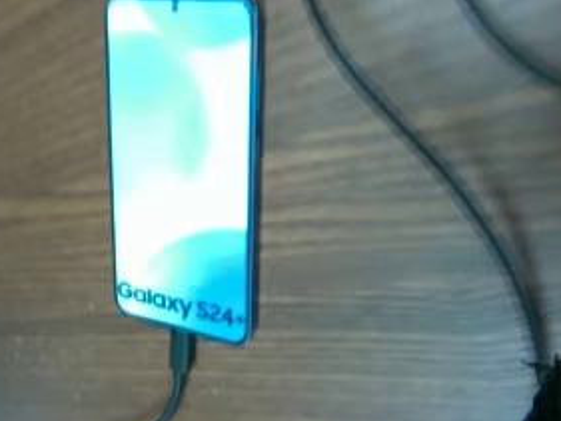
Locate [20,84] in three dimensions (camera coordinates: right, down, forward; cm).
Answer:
(-13.5, -6.5, 32.3)

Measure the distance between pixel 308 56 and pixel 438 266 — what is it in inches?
3.92

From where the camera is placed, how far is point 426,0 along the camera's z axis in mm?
242

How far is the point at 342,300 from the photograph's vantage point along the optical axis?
290 mm

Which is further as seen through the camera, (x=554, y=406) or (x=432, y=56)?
(x=432, y=56)

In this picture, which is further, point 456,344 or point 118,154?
point 118,154

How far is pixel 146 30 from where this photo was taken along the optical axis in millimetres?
278

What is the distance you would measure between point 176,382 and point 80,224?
95 millimetres

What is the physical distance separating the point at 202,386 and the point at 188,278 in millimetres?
63

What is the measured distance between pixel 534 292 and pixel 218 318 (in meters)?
0.14

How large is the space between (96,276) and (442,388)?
0.18m

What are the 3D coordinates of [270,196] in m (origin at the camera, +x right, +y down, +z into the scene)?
(-0.005, -0.007, 0.289)

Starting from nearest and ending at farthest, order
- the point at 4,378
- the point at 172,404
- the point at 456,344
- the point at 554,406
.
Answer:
the point at 554,406
the point at 456,344
the point at 172,404
the point at 4,378

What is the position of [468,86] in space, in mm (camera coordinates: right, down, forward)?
(69, -46, 246)

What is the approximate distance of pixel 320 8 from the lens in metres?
0.26

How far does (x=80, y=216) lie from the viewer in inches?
13.07

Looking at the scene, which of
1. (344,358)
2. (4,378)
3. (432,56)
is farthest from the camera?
(4,378)

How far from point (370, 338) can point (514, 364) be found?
5.7cm

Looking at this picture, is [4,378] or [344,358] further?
[4,378]

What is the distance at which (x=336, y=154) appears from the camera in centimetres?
27.2

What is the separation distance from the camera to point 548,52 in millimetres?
232

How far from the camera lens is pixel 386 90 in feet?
0.84

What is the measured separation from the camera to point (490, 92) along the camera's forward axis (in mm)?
243
